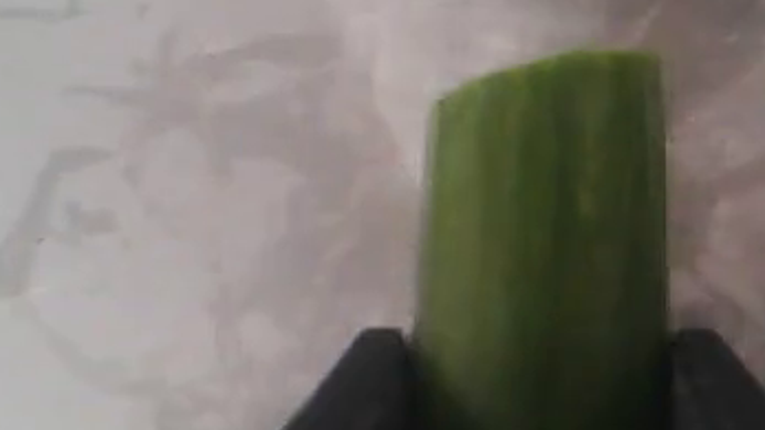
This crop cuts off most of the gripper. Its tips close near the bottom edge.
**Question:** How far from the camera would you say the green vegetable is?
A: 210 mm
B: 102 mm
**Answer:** B: 102 mm

